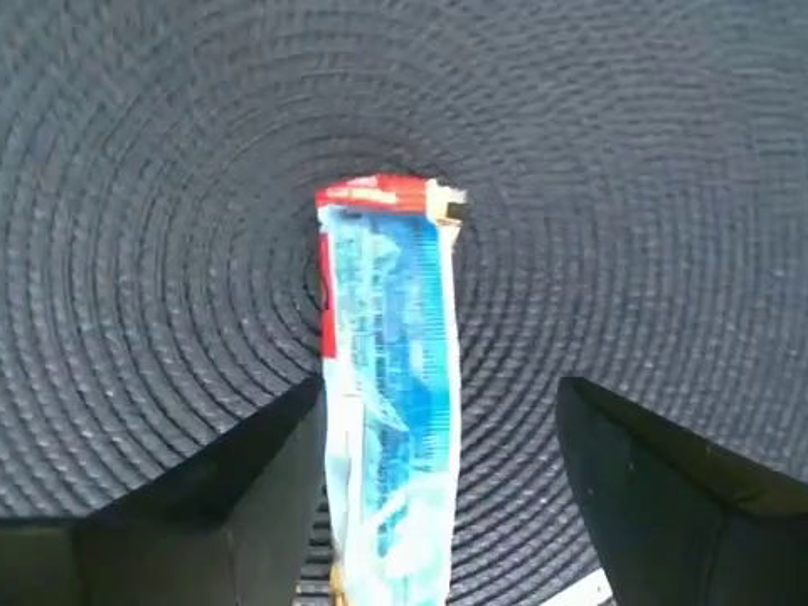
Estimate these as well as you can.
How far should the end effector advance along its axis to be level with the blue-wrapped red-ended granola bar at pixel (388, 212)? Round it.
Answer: 4 centimetres
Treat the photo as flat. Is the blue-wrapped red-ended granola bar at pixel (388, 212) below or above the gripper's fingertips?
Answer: Above
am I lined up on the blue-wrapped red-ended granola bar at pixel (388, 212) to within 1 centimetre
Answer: No
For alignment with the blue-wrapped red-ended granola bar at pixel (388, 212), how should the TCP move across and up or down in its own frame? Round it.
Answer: Left 1 centimetre, then up 3 centimetres
